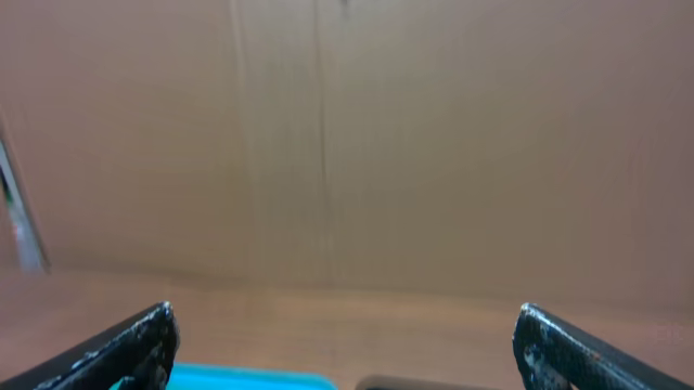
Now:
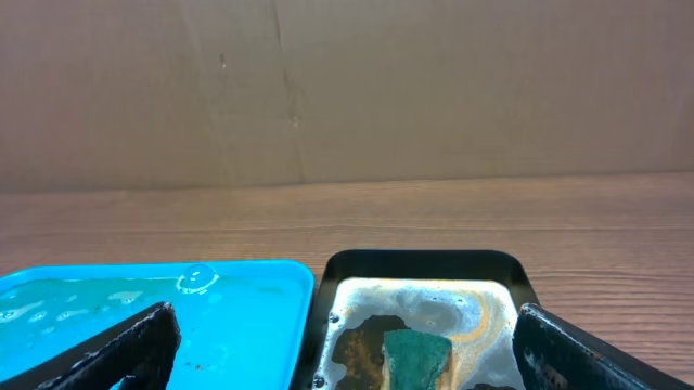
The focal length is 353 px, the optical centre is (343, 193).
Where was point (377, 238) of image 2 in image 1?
[400, 359]
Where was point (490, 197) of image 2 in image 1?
[507, 322]
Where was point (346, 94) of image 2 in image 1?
[378, 215]
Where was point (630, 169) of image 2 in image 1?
[645, 304]
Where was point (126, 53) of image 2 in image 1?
[195, 166]
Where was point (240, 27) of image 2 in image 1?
[292, 155]
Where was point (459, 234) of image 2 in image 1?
[476, 362]
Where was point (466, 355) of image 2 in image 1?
out of view
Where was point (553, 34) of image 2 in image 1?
[562, 182]
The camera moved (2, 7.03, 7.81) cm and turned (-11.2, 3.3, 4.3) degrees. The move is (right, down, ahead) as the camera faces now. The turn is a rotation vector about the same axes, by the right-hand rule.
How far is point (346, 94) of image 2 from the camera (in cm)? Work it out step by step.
Same point in image 1: (378, 215)
Lens distortion: small
Without the rotation = (378, 215) rotated by (11.2, -3.3, -4.3) degrees = (357, 144)
Shift in y = 144 - 94 = 50 px
Pixels from centre = 144 - 193 = -49 px
Depth = (focal length · move down - pixels from centre · move ahead) / shift = (353 · 7.03 - (-49) · 7.81) / 50 = (2481.59 - (-382.69)) / 50 = 2864.28 / 50 = 57.3 cm
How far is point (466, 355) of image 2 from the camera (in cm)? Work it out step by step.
Same point in image 1: out of view, so can't triangulate
Estimated depth ≈ 28.4 cm
